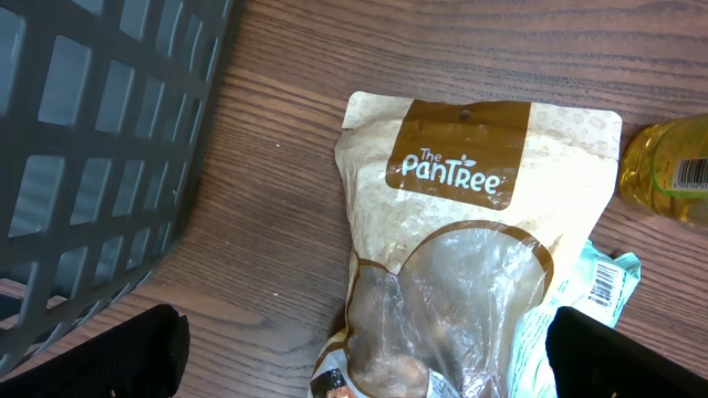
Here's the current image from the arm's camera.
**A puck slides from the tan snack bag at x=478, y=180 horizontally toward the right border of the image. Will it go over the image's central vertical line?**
No

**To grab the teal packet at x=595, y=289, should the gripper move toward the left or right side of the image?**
Right

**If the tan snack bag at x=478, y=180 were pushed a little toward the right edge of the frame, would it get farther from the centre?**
Yes

